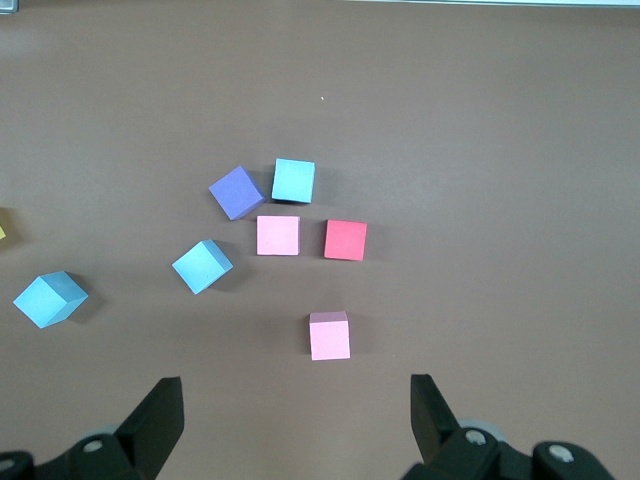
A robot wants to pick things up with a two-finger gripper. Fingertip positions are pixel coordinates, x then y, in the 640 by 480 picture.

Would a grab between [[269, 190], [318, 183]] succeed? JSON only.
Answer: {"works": true}

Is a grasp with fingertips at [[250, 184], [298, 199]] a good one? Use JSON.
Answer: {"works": false, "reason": "finger_hits_object"}

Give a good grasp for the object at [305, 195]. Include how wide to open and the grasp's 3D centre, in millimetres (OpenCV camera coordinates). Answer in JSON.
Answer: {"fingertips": [[270, 179], [319, 185]], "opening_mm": 80, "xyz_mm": [-44, -95, 622]}

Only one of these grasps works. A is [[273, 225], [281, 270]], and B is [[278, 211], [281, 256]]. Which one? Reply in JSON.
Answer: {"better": "B", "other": "finger_hits_object"}

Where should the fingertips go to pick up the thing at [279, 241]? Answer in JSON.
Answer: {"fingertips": [[255, 234], [305, 234]]}

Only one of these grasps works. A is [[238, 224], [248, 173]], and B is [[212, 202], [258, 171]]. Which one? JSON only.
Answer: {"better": "B", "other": "finger_hits_object"}

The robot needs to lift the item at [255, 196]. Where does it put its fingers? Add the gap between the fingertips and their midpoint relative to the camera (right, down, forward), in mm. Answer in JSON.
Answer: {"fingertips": [[219, 208], [260, 179]], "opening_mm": 81, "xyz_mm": [-132, -76, 620]}

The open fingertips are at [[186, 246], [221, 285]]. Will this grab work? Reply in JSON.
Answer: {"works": true}

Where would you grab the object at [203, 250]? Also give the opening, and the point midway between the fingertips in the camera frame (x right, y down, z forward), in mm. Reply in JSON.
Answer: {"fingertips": [[191, 241], [218, 289]], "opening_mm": 89, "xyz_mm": [-191, 39, 627]}

